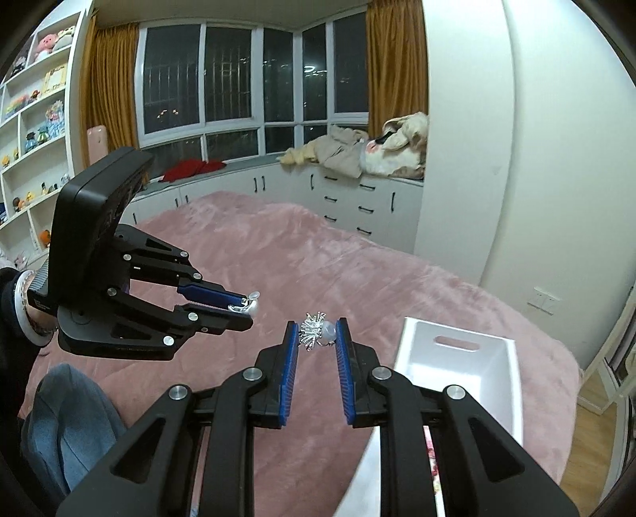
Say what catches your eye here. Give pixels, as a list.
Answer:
- spiky silver earring (314, 331)

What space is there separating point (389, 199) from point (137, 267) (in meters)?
1.568

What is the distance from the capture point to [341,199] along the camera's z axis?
1.838 m

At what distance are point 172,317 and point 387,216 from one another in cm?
159.8

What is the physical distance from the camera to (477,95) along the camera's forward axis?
0.627 meters

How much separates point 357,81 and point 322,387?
8.163 ft

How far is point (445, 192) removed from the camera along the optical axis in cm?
93.5

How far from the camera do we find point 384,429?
0.063m

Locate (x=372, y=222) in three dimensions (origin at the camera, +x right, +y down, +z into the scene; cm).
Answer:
(39.1, -29.9, 171.0)

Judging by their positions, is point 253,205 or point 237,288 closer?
point 237,288

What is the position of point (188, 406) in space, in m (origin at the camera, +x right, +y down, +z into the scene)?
(-0.042, 0.046, 0.061)

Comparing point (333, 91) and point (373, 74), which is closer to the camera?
point (373, 74)

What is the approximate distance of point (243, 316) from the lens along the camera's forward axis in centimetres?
17.8

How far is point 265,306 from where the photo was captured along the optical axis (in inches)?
19.99

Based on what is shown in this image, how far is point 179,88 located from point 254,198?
5.852ft

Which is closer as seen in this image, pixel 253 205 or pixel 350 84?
pixel 253 205

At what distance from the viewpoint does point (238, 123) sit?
2.193 metres

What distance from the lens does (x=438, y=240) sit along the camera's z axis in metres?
1.049
